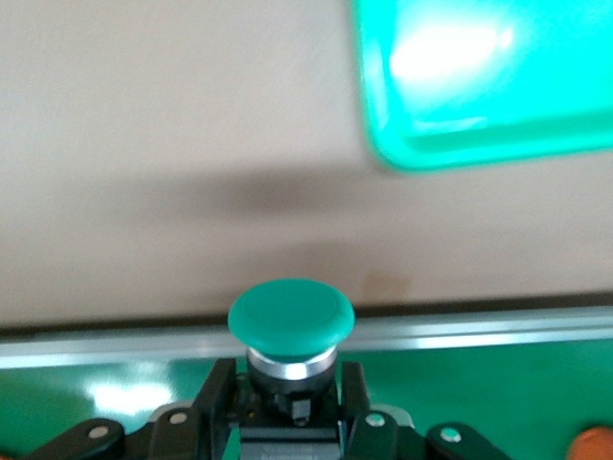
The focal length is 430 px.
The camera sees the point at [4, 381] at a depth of 26.2cm.
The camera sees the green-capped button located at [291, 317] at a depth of 13.4cm.
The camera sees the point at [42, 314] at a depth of 29.7cm.
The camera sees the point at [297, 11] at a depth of 23.7cm.
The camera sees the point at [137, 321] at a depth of 29.3cm.
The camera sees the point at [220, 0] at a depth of 23.9cm.
